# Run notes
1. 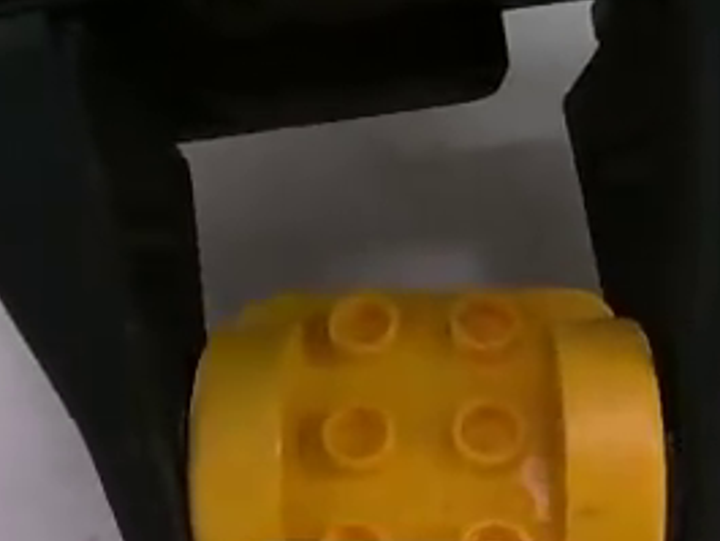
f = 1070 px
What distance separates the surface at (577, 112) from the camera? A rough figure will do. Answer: Maybe 16 centimeters.
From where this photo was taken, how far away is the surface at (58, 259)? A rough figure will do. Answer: Estimated at 11 centimeters.
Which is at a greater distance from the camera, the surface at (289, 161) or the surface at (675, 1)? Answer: The surface at (289, 161).
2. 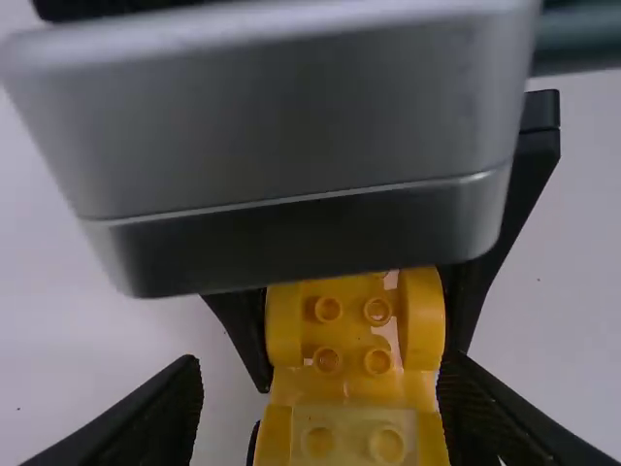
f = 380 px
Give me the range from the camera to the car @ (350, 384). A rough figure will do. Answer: Its depth is about 11 centimeters.
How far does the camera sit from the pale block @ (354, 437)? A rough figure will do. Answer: About 10 centimeters.
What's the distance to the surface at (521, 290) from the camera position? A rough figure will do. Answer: Somewhere near 15 centimeters.
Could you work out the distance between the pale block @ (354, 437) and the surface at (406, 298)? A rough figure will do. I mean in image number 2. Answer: Somewhere around 4 centimeters.
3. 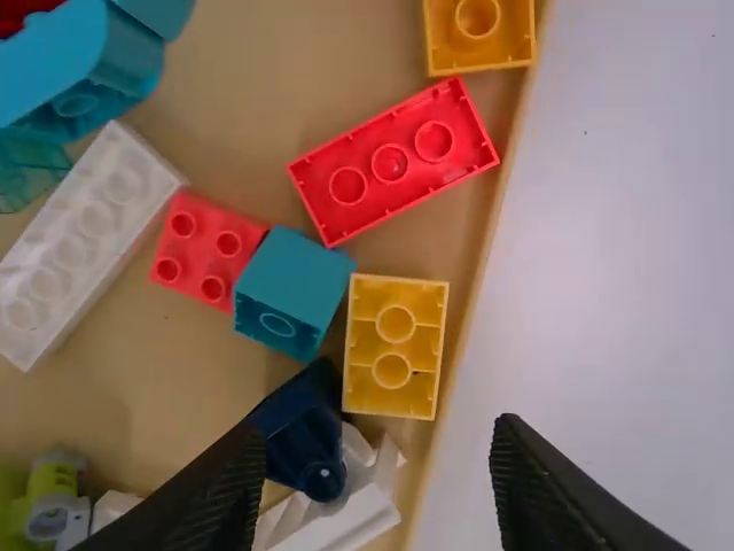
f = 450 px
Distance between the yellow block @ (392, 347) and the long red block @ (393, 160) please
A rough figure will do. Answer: It's about 6 centimeters.
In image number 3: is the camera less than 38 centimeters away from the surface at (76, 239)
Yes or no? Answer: yes
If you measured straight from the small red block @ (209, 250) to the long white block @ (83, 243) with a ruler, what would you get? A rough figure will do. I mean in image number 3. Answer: Straight line: 5 centimeters.
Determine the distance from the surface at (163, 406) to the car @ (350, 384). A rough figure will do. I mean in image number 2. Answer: Around 6 centimeters, point to point.
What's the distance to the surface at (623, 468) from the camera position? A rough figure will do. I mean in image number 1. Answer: 12 centimeters from the camera.
